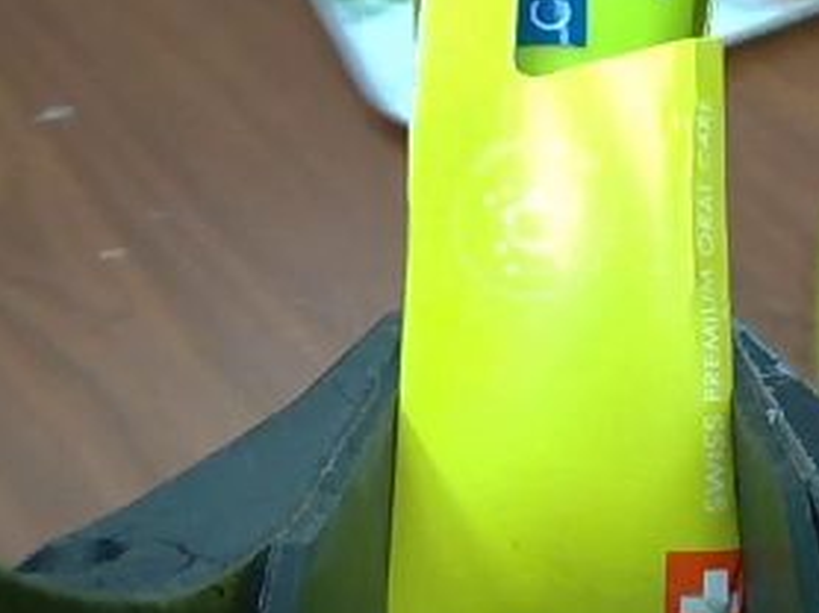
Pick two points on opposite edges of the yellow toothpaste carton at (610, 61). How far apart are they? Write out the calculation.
Real span ≈ 3.0 cm
Edge pixels: (418, 56), (718, 64)
Span in pixels = √((718 − 418)² + (64 − 56)²) = 300 px
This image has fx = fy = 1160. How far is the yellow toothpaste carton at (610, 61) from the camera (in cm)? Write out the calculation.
Distance = focal length × real span / span in pixels = 1160 × 3.0 / 300 = 11.6 cm
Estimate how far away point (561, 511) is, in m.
0.11
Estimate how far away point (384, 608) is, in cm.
10.3
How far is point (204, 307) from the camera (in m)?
0.48
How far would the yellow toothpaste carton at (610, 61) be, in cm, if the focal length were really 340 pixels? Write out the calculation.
Distance = focal length × real span / span in pixels = 340 × 3.0 / 300 = 3.4 cm
